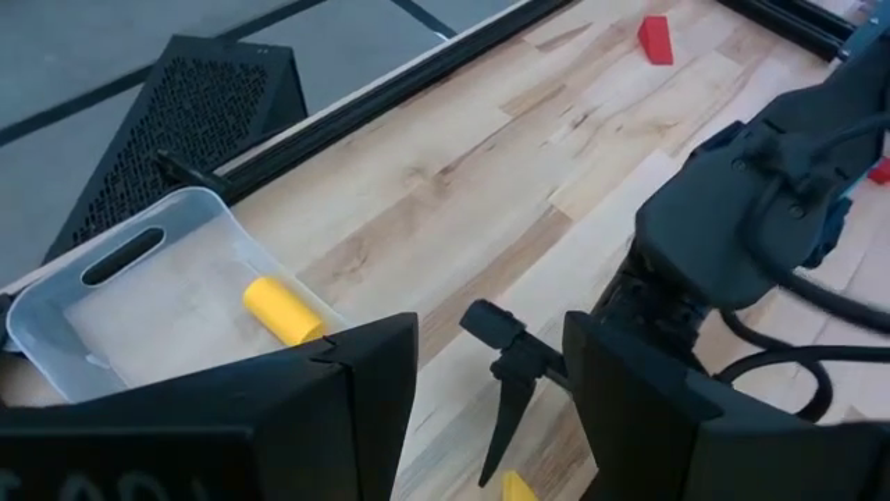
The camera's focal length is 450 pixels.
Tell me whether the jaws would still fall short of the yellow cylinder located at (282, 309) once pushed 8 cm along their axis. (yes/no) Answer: Yes.
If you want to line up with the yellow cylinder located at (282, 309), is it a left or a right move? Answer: Left.
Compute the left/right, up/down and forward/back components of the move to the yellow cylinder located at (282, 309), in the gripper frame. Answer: 13.4 cm to the left, 9.7 cm down and 20.3 cm forward.
